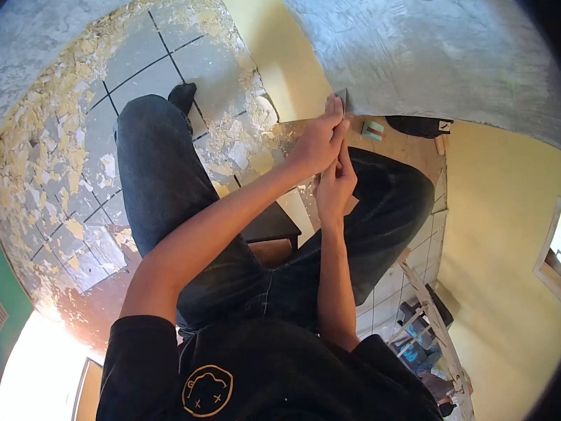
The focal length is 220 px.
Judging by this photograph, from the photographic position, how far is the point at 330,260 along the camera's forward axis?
13.87 inches

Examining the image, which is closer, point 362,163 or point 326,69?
point 326,69

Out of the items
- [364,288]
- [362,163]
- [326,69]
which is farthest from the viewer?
[362,163]

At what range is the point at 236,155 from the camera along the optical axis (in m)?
0.77

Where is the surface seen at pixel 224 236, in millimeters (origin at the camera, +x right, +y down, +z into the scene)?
(-74, 34, 279)

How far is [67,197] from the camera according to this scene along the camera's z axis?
1.923ft

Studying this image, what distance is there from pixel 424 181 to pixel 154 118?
1.680 ft

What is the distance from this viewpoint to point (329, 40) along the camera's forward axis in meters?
0.26

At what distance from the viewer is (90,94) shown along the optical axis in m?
0.49

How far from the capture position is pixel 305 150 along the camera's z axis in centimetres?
30.8

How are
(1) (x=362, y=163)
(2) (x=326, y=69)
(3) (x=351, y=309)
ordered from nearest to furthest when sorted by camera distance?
(2) (x=326, y=69), (3) (x=351, y=309), (1) (x=362, y=163)

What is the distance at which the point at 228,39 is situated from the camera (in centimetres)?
58.4

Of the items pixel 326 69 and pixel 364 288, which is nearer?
pixel 326 69

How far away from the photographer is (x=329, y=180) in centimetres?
33.6

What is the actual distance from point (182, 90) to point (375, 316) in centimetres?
179.8

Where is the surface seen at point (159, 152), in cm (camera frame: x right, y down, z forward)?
(-13.8, -6.8, 21.6)

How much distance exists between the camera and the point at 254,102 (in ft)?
2.34

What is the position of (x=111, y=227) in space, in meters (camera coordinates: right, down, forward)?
(-0.720, 0.068, 0.716)

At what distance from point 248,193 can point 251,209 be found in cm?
2.3

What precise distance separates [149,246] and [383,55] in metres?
0.41

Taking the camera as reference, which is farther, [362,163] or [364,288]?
[362,163]

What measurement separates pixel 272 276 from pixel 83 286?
1.12m

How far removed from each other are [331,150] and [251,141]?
50.8cm
